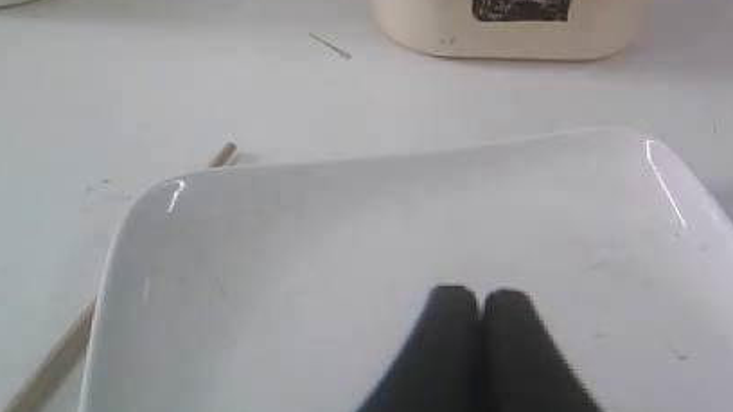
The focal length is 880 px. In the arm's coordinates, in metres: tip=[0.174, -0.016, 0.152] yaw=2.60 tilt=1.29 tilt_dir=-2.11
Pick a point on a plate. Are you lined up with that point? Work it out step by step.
Plate: at (356, 256)
Where the gripper would land, going straight down: below the picture
Error right in the picture ≈ -0.045 m
Error up in the picture ≈ 0.181 m
Picture right, in the arm's axes = (cos(yaw), sin(yaw)) = (cos(2.60), sin(2.60)) = (-0.857, 0.516)
Picture up, in the arm's axes = (-sin(yaw), cos(yaw)) = (-0.516, -0.857)
Move = error right × picture right + error up × picture up = -0.045 × (-0.857, 0.516) + 0.181 × (-0.516, -0.857) = (-0.055, -0.178) m
Target = tip + move = (0.174, -0.016) + (-0.055, -0.178) = (0.119, -0.194) m
Length of the move = √((-0.055)² + (-0.178)²) = 0.186 m
Lined up (within 0.02 m)? 0.186 ≥ 0.02, so no
